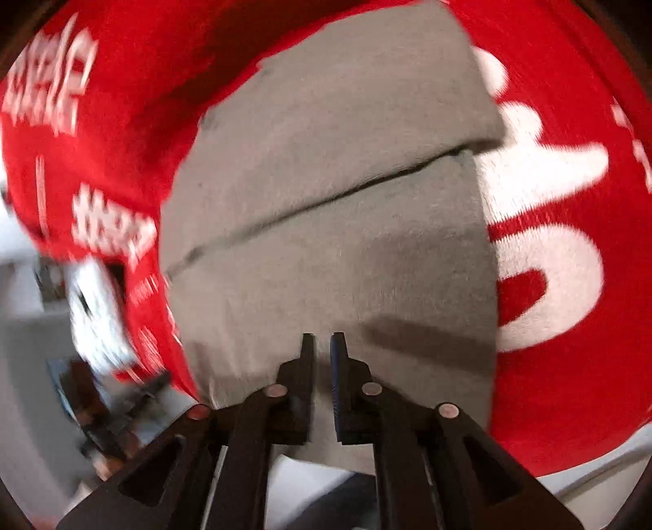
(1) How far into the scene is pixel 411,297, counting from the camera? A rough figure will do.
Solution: Approximately 14 centimeters
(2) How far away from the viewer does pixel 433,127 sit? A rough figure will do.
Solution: Approximately 12 centimeters
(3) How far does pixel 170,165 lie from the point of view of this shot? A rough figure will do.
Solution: Approximately 39 centimeters
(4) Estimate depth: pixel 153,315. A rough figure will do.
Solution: Approximately 56 centimeters
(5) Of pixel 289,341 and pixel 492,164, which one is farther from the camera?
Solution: Pixel 289,341
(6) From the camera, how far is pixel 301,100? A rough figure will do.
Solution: Approximately 19 centimeters
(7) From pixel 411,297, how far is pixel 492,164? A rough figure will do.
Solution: Approximately 9 centimeters
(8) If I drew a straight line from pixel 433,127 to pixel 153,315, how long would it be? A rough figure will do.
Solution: Approximately 70 centimeters
